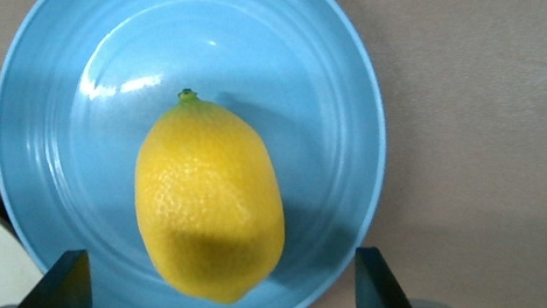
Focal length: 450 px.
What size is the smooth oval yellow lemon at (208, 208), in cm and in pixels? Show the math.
True size ≈ 9.2 cm
Edges: (184, 93), (229, 304)
Size in the image = √((229 - 184)² + (304 - 93)²) = 216 px
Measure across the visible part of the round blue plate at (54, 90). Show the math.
True size ≈ 19.6 cm
Edges: (39, 0), (342, 271)
Size in the image = √((342 - 39)² + (271 - 0)²) = 407 px
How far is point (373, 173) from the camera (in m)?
0.197
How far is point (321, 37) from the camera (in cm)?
21.1
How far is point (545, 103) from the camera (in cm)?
20.5
